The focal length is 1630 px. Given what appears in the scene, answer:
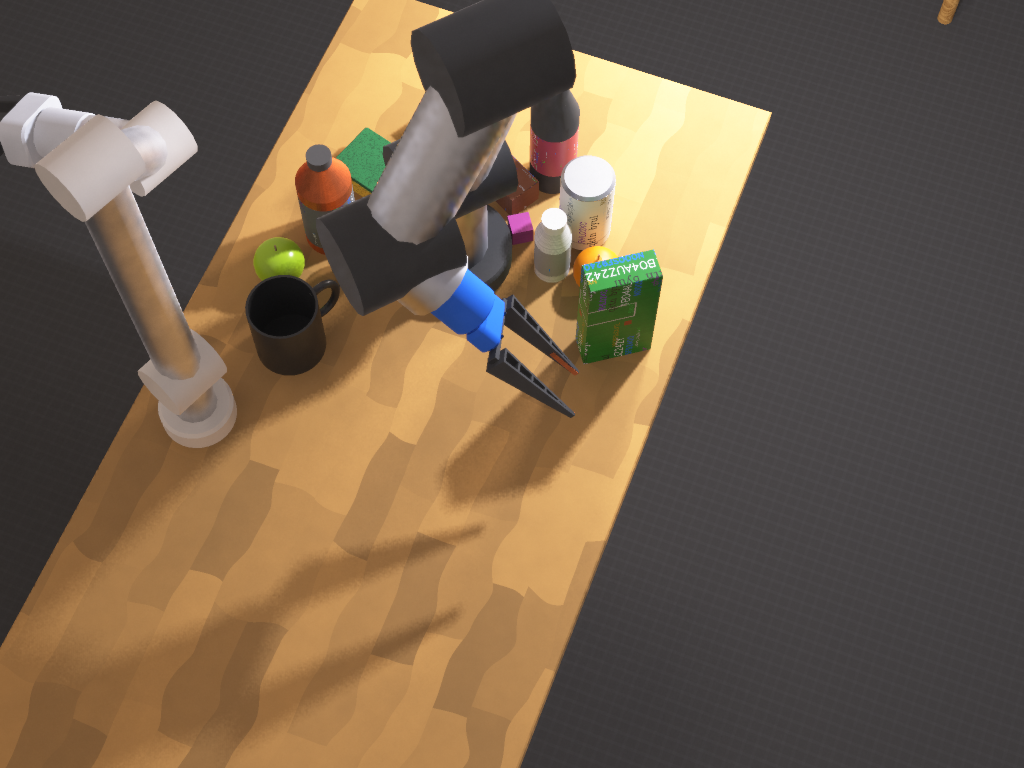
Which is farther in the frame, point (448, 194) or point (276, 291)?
point (276, 291)

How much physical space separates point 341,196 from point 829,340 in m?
1.174

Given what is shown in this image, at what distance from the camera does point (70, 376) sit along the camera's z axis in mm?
2787

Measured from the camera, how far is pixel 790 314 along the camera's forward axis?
9.335 ft

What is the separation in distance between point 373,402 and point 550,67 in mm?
589

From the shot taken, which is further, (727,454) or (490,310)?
(727,454)

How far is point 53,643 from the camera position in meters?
1.818

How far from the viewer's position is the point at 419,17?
2.205 meters

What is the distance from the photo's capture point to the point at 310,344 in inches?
75.66

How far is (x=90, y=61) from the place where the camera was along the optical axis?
121.26 inches

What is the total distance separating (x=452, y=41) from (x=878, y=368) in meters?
1.521

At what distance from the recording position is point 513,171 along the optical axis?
6.022 ft

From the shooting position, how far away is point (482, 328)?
1.702 metres

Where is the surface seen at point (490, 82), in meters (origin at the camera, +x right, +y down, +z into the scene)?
(-0.020, -0.274, 1.477)

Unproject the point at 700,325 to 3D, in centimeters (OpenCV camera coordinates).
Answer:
(32.9, -10.2, 283.5)

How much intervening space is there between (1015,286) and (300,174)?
58.24 inches

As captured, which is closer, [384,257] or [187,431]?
[384,257]
